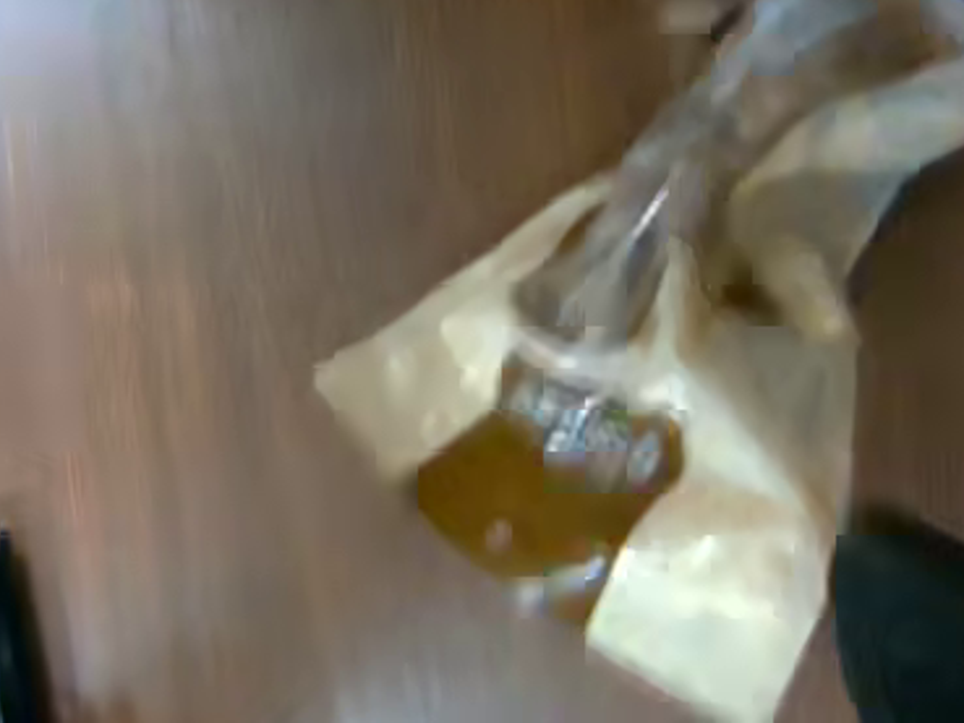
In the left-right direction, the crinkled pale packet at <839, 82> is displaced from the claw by 116 mm right.
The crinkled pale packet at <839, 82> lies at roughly 232 mm from the camera.
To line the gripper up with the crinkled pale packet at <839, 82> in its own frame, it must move 13 mm up.
